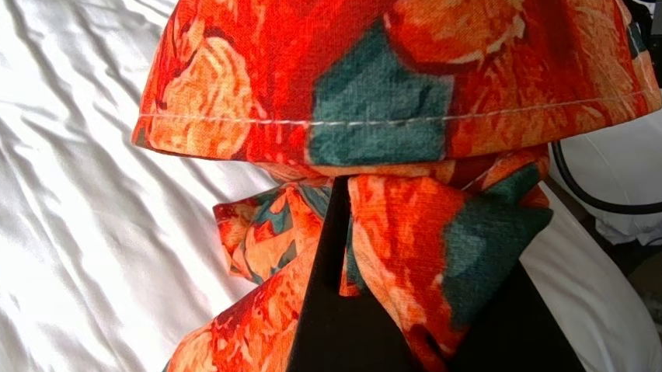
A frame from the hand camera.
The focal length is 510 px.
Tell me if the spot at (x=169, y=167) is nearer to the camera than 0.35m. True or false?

false

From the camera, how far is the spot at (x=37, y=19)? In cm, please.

53.1cm

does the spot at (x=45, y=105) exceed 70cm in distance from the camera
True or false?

false

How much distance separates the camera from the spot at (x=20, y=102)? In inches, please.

18.7in

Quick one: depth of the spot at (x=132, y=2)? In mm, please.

587mm

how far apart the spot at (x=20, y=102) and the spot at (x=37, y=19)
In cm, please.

11.4cm

